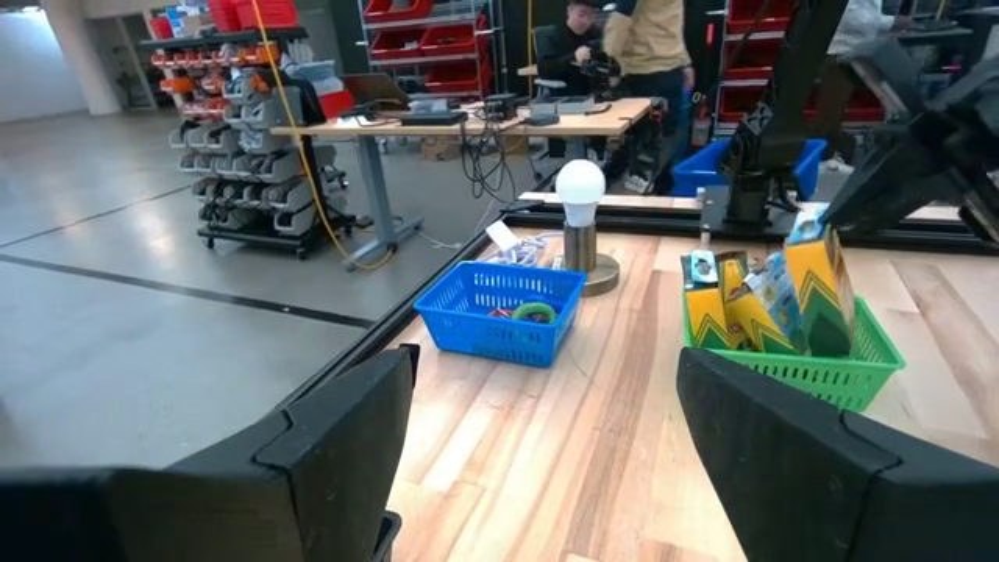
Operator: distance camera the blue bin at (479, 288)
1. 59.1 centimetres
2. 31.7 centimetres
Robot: 1
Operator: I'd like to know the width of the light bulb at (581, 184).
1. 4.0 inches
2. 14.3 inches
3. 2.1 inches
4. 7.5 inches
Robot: 3
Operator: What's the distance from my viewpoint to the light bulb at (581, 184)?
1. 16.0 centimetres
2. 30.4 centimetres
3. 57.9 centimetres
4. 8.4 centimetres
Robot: 3
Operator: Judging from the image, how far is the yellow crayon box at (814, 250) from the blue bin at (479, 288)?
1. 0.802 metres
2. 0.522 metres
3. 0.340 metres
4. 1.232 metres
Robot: 3
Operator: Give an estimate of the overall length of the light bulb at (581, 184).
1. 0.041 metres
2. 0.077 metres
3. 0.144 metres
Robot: 2
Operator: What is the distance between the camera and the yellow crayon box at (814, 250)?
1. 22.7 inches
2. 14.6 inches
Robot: 2
